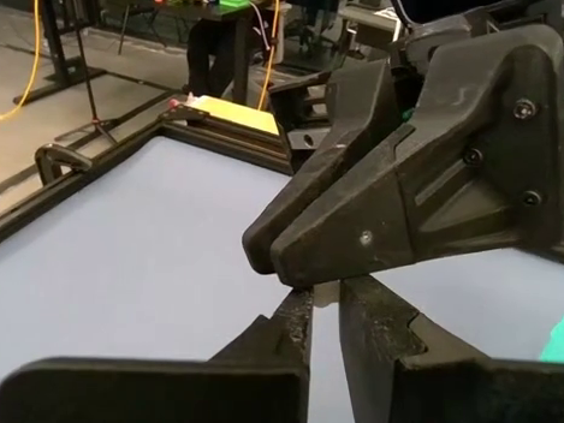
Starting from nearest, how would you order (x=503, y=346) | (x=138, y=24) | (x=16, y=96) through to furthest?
(x=503, y=346) → (x=16, y=96) → (x=138, y=24)

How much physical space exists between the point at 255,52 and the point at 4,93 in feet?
6.12

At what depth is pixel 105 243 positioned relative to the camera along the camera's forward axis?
0.41 meters

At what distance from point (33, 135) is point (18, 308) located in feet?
7.91

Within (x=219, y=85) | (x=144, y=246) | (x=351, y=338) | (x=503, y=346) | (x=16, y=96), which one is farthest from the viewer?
(x=16, y=96)

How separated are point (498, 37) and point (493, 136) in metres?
0.02

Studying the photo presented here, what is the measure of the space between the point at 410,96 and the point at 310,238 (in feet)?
0.26

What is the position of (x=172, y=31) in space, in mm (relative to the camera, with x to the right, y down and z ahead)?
(-1171, -1919, 4136)

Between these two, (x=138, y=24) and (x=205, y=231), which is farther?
(x=138, y=24)

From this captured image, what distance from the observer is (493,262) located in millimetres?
458

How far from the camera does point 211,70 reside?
2.31m

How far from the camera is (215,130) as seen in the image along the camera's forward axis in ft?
2.08

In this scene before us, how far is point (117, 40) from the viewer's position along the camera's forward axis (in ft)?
12.78

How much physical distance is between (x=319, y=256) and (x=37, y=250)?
1.325 ft

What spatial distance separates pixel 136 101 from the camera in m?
2.84

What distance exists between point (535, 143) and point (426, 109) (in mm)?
28

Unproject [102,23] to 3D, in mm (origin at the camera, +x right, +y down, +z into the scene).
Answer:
(-1851, -1942, 3971)

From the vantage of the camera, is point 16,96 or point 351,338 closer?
point 351,338

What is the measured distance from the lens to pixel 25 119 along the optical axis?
2462 mm

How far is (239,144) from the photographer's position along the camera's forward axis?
595mm

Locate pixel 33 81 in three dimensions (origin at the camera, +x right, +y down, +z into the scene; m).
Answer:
(-1.869, -0.979, 2.867)

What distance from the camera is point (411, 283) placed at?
0.42m
